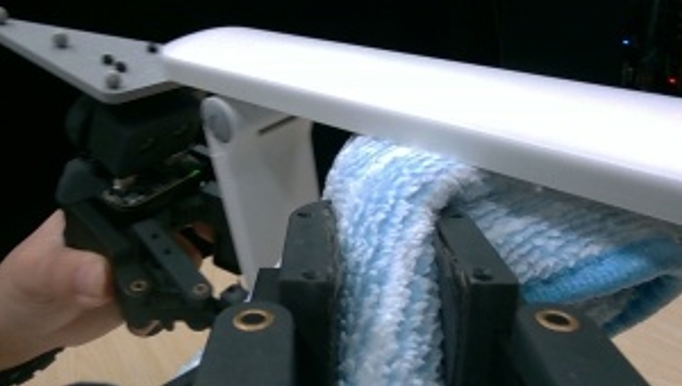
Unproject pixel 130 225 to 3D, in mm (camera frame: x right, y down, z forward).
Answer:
(-87, 14, 202)

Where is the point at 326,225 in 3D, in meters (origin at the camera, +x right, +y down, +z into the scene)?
(-0.003, 0.006, 0.091)

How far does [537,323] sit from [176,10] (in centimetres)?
124.6

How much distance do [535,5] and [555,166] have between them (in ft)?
5.539

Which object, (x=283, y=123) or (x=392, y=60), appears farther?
(x=283, y=123)

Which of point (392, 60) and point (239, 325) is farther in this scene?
point (392, 60)

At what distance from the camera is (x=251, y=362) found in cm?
6.0

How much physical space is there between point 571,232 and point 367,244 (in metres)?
0.039

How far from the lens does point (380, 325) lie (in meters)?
0.082

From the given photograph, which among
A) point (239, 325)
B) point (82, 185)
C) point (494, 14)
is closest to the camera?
point (239, 325)

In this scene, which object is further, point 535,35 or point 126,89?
point 535,35

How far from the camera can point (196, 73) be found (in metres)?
0.153

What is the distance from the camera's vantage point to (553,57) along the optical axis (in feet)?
5.362

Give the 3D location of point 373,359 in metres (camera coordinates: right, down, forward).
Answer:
(0.005, 0.027, 0.080)

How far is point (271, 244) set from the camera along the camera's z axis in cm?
17.6

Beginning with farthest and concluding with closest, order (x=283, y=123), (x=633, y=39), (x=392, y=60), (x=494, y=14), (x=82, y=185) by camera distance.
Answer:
1. (x=633, y=39)
2. (x=494, y=14)
3. (x=82, y=185)
4. (x=283, y=123)
5. (x=392, y=60)

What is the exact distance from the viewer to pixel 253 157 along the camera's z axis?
158 millimetres

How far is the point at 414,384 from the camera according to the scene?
7.9 cm

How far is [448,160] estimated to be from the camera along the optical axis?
3.79 inches

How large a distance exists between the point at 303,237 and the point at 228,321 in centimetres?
2.3

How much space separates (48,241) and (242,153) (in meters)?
0.112

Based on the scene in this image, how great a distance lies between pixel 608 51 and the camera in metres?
1.604
